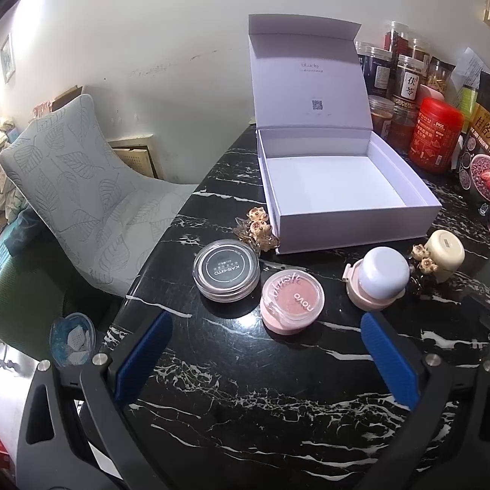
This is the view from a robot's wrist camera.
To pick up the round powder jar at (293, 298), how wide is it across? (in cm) Around 5.3 centimeters across.
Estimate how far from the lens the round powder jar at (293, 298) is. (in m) Roughly 0.194 meters from the viewpoint.
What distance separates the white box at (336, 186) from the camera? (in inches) The camera is 13.5 inches from the white box at (336, 186).
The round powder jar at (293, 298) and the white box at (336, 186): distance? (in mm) It comes to 219 millimeters.
